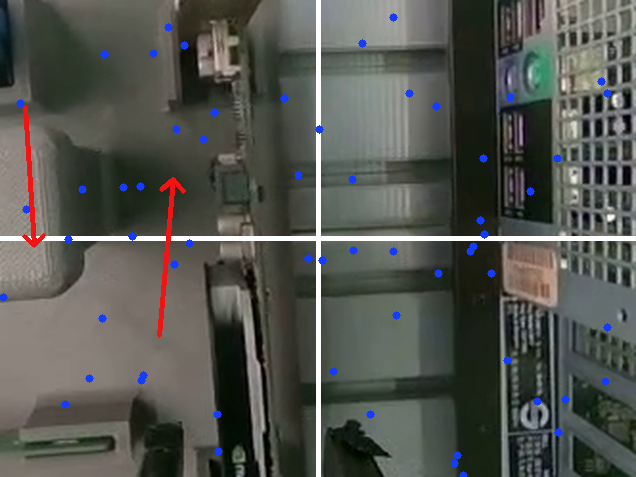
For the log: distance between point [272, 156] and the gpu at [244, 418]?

The estimated distance from the gpu at [244, 418] to point [272, 156] is 10.6 cm.

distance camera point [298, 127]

Relative to the camera, point [298, 127] sits at a depth of 27.0 cm.

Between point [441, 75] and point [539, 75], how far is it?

The segment joining point [539, 75] and point [441, 75] has a length of 5.0 cm.

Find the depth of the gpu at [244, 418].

Seen from the camera, the gpu at [244, 418] lies at a depth of 19.3 cm.

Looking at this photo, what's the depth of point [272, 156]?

The estimated depth of point [272, 156] from the camera is 26.8 cm.

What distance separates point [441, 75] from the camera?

Seen from the camera, point [441, 75] lies at a depth of 27.6 cm.

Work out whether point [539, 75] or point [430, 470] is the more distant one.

In this photo, of point [539, 75] and point [430, 470], the more distant one is point [430, 470].

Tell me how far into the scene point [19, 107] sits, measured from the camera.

In camera coordinates, point [19, 107] has a depth of 22.4 cm.

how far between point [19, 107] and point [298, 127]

In the real scene, point [19, 107] and point [298, 127] are separated by 9.7 cm, point to point.

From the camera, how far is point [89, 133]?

The depth of point [89, 133] is 25.3 cm.

